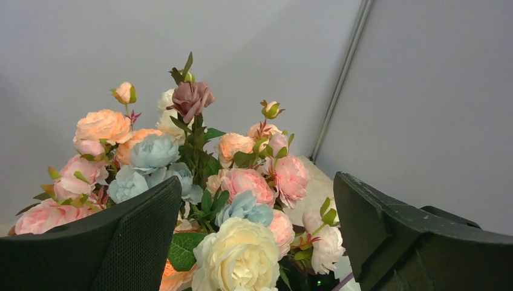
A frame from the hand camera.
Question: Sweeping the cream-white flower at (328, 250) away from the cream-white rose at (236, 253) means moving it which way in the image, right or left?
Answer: right

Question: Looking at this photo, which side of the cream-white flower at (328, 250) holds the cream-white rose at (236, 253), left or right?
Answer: left

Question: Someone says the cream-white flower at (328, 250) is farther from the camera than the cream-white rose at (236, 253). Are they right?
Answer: yes

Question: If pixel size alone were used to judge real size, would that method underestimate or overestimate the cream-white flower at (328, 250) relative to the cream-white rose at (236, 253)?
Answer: underestimate

